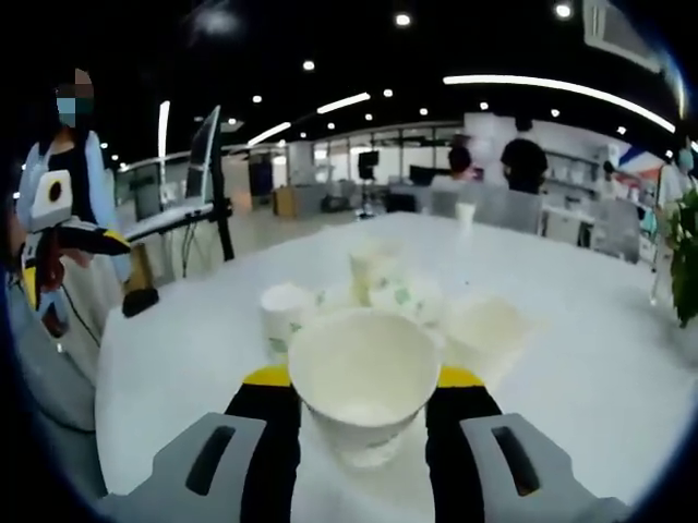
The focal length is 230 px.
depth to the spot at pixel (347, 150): 5.237 m.
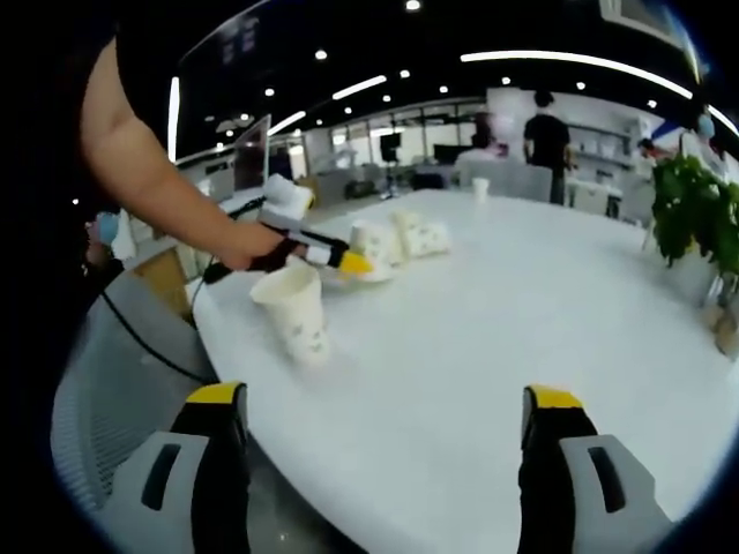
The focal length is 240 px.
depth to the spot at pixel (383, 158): 4.602 m.
